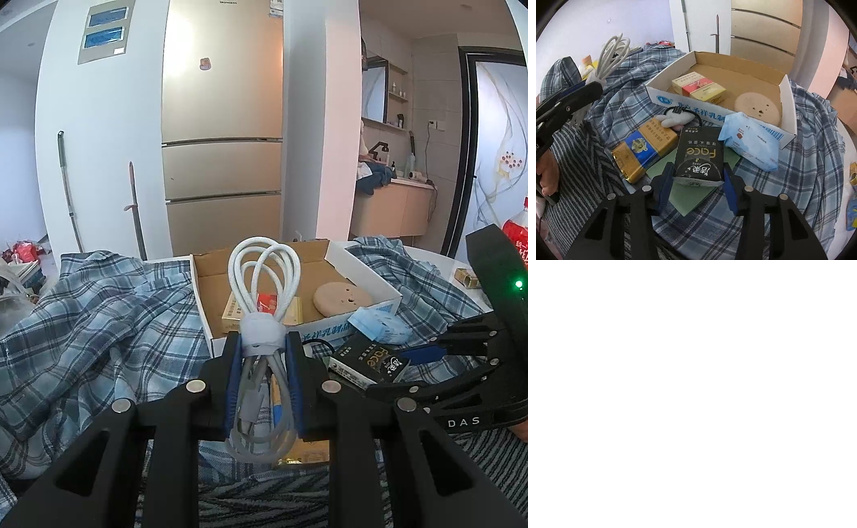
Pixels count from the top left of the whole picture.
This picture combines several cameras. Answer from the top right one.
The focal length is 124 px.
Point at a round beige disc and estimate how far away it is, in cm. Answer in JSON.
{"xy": [756, 108], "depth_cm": 17.6}
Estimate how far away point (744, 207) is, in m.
0.061
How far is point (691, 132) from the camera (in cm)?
13.2
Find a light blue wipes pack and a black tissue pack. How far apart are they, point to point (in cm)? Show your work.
Light blue wipes pack: pixel (750, 143), depth ~ 12.0 cm
Black tissue pack: pixel (699, 152), depth ~ 11.7 cm
Gap across the image ~ 5.4 cm
Depth gap = 12.0 - 11.7 = 0.3 cm
Total distance = sqrt(gap across the image**2 + depth gap**2) = sqrt(5.4**2 + 0.3**2) = 5.4 cm
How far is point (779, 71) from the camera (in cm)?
20.6
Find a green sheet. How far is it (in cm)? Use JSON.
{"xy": [690, 198], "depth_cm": 11.4}
